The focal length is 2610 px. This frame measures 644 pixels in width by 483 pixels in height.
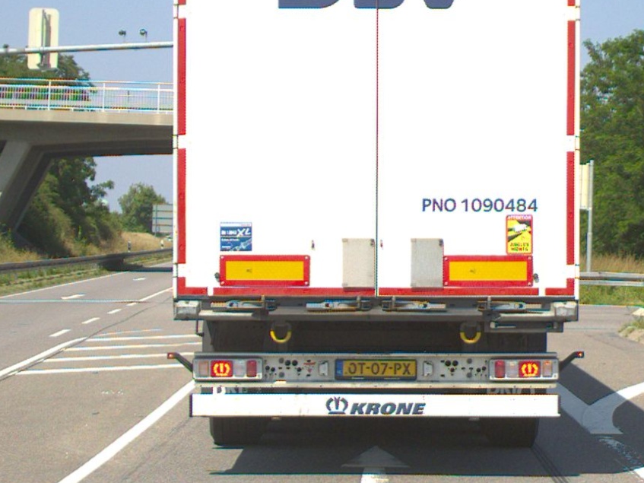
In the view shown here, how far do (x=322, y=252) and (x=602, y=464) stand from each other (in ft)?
7.88

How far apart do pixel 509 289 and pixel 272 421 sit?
328 cm

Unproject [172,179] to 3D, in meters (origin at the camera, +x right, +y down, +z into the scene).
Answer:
(-0.95, -0.39, 16.54)

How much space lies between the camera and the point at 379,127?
656 inches

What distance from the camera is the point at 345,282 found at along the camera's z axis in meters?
16.2

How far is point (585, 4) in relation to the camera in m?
16.1

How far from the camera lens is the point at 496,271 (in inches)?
639

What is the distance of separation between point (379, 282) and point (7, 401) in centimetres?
739

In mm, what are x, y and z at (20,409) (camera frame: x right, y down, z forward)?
(-2513, 1395, 21840)

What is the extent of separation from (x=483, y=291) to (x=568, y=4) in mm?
1853

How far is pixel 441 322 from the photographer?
19714 mm

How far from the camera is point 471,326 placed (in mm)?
19724

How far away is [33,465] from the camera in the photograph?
1667 centimetres

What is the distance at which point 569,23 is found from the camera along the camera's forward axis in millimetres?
16214

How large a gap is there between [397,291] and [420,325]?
3.55 metres

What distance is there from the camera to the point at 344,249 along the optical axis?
1669cm

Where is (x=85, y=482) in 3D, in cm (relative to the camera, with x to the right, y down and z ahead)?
(-141, 143, 1563)
